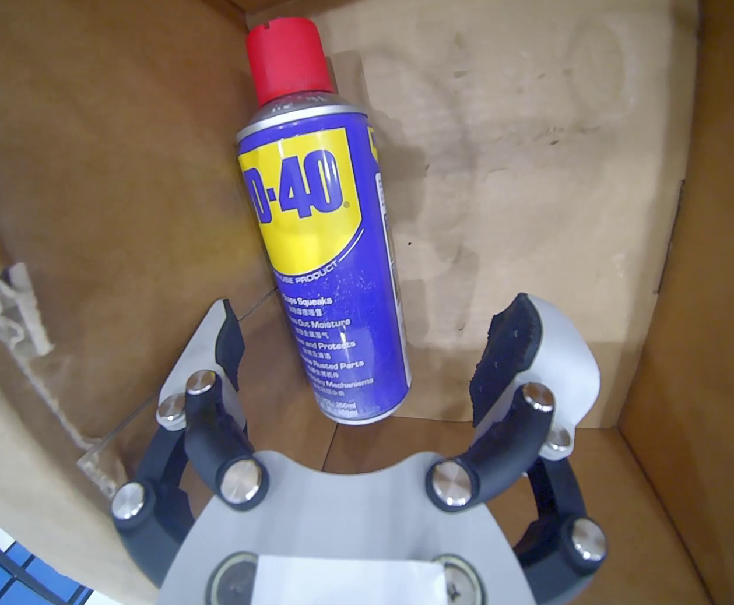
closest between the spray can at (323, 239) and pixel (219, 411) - pixel (219, 411)
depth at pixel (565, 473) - 7.7 cm
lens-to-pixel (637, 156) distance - 13.0 cm
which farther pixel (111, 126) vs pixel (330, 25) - pixel (330, 25)
